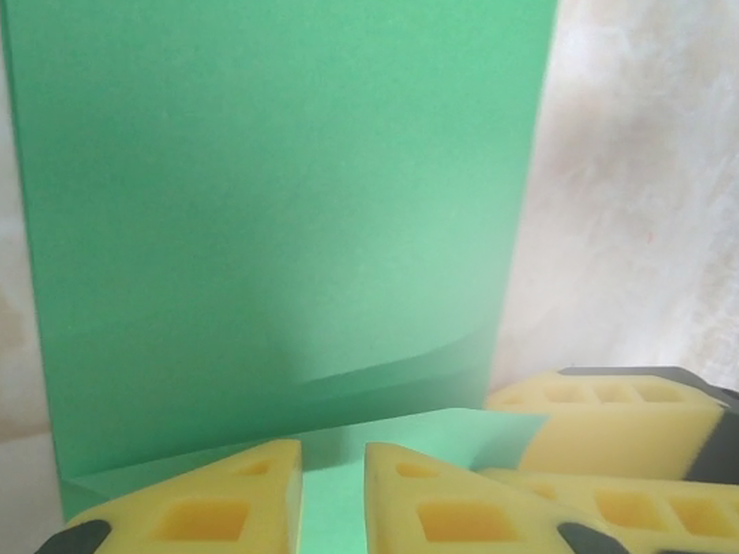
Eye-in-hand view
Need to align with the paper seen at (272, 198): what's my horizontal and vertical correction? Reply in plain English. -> The in-plane displacement between the gripper axis and the paper seen at (272, 198) amounts to 1.0 centimeters left and 4.4 centimeters up.
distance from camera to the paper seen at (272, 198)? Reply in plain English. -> From the viewpoint of this photo, the paper seen at (272, 198) is 8.7 centimeters away.
